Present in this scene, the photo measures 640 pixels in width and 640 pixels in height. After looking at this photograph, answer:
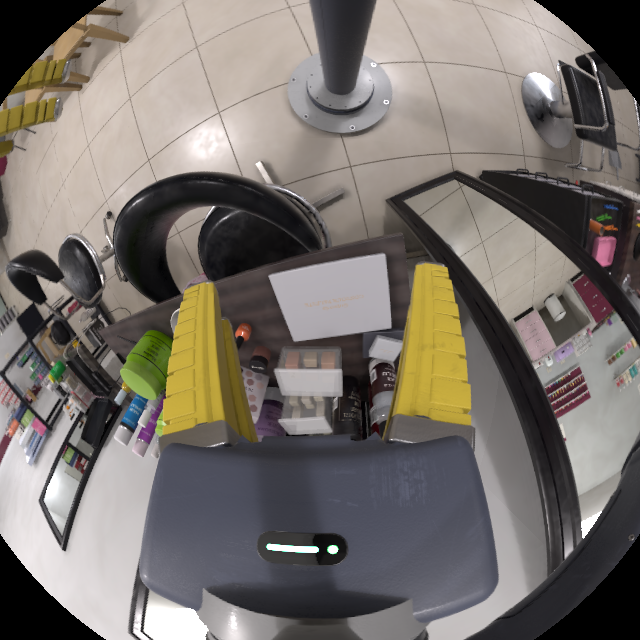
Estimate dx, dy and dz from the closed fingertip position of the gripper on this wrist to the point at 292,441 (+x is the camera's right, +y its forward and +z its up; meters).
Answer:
(-0.004, -0.089, -0.048)

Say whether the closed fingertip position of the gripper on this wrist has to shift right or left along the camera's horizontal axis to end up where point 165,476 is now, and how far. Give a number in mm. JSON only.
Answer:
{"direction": "left", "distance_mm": 38}

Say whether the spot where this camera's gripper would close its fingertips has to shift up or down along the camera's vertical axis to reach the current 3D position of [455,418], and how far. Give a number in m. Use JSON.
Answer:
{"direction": "down", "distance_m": 0.043}

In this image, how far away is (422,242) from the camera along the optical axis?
77.7 centimetres

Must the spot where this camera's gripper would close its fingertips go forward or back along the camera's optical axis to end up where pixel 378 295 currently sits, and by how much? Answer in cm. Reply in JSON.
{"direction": "forward", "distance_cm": 26.1}

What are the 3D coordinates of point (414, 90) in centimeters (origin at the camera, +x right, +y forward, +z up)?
(50.8, 73.1, 123.5)

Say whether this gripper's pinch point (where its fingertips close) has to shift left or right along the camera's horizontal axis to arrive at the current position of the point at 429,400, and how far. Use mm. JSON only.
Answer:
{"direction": "right", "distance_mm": 35}

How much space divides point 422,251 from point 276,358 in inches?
46.34

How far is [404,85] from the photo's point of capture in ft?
2.368

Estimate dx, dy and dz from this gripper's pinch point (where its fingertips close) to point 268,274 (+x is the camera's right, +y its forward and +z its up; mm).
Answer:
(-92, 269, 69)

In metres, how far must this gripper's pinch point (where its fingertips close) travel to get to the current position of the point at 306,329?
0.321

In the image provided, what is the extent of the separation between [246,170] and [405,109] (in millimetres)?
959

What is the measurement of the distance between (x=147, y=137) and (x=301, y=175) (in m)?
1.145

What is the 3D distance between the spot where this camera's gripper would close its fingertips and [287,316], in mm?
308

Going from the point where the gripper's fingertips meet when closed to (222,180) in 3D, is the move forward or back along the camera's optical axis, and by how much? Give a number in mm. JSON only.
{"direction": "forward", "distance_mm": 146}

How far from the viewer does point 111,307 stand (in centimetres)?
178.3

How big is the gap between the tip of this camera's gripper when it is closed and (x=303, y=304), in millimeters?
285

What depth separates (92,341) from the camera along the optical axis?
1.669m

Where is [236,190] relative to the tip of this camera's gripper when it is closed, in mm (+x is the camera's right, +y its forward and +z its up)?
(-129, 164, 189)

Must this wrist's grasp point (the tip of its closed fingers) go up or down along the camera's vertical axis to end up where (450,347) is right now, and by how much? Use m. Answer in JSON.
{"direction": "down", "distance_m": 0.025}
